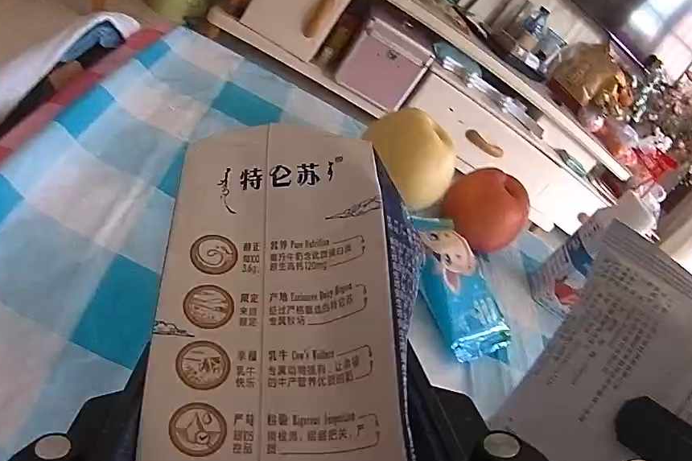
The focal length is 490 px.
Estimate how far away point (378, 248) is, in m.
0.100
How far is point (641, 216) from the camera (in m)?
0.355
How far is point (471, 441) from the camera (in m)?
0.072
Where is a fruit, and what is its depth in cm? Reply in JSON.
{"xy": [416, 152], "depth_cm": 36.0}
